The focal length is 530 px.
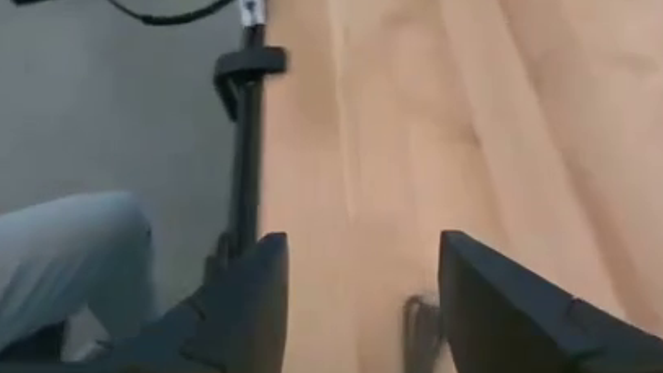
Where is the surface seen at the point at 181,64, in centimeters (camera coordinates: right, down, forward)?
(-49.5, -40.3, 171.3)

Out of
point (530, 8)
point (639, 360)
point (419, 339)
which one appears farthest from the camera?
point (530, 8)

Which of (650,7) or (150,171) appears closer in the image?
(650,7)

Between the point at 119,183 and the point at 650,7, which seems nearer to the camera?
the point at 650,7

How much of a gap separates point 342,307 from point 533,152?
0.157 meters

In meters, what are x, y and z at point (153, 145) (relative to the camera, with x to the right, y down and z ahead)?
(-0.519, -0.119, 1.523)

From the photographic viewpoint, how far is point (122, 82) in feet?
5.601

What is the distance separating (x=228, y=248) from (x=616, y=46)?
0.309 metres

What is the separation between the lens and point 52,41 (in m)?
1.912

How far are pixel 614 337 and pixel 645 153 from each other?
1.008ft

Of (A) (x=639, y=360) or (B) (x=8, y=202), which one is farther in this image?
(B) (x=8, y=202)

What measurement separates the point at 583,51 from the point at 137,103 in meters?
1.495

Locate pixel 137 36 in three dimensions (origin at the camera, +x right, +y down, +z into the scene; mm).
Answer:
(-694, -536, 1845)

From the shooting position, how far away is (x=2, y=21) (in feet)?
6.744

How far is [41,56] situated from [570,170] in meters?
2.018

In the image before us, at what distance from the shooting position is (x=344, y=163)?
0.359 meters

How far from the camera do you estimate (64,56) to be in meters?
1.847

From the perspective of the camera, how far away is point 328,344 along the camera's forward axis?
0.291 m

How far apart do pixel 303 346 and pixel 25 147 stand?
1630mm

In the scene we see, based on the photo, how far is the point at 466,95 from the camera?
0.376 metres

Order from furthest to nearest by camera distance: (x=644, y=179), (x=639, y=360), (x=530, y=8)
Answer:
1. (x=530, y=8)
2. (x=644, y=179)
3. (x=639, y=360)

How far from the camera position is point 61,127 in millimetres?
1632

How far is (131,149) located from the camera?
1.529 meters
